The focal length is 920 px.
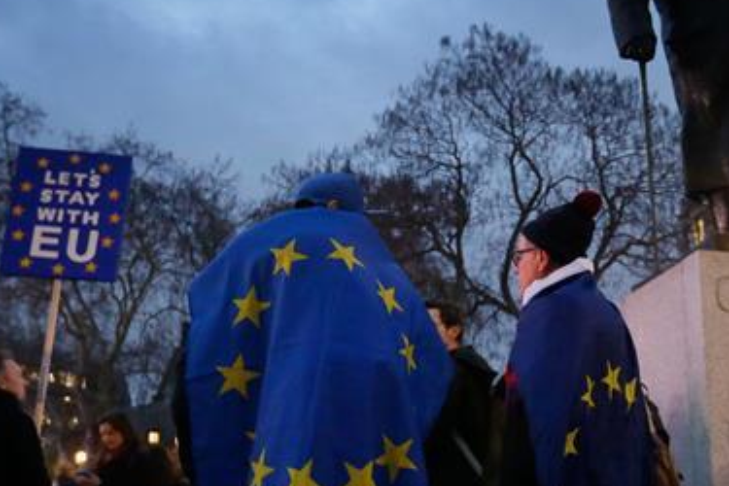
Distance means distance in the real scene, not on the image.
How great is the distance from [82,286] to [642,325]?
29.3m

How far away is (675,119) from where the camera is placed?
982 inches

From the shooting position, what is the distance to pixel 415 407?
262 cm

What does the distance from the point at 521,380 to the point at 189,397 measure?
1046 millimetres

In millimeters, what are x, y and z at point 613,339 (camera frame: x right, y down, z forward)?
(843, 321, 3059)

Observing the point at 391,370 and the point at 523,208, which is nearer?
the point at 391,370

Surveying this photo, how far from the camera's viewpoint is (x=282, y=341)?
8.43 feet

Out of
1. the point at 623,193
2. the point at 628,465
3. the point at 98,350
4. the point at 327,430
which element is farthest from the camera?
the point at 98,350

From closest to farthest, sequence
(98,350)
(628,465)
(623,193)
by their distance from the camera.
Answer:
(628,465)
(623,193)
(98,350)

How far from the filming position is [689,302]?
509 cm

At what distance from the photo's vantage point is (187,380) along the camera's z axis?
2670 millimetres

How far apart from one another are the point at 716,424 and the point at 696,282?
0.83 meters

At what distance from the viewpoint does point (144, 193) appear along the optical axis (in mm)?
32025

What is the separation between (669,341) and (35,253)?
311 inches

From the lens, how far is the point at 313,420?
94.7 inches

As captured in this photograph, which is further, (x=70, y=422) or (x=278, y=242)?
(x=70, y=422)

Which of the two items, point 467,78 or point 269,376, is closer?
point 269,376

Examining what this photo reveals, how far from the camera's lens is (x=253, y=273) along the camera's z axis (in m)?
2.73

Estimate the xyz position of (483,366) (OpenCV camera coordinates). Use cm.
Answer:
(57, 59, 441)

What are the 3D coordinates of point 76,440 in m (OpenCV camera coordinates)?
(-10.01, 7.17, 35.36)

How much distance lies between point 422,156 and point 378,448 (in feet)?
70.8

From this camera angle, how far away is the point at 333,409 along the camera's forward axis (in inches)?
95.6

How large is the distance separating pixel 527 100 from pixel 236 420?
21779 millimetres
